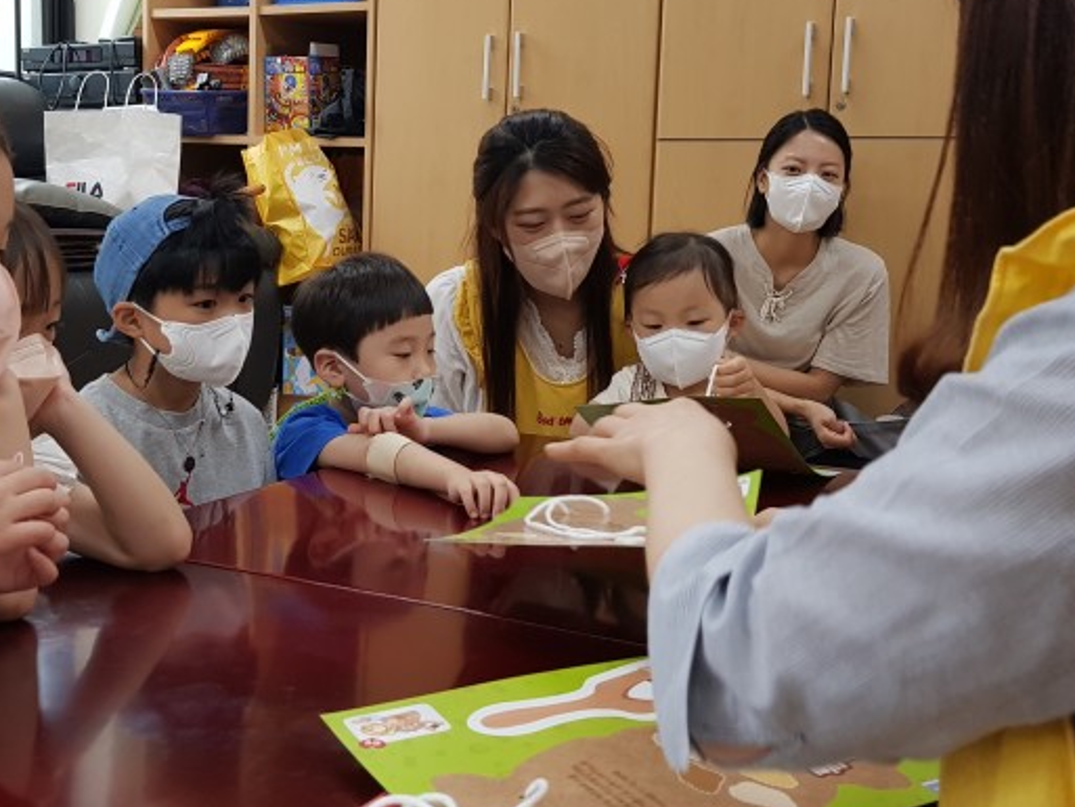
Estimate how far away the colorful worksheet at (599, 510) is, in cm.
111.7
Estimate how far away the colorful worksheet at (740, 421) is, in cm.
122.4
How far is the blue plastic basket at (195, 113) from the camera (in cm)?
380.5
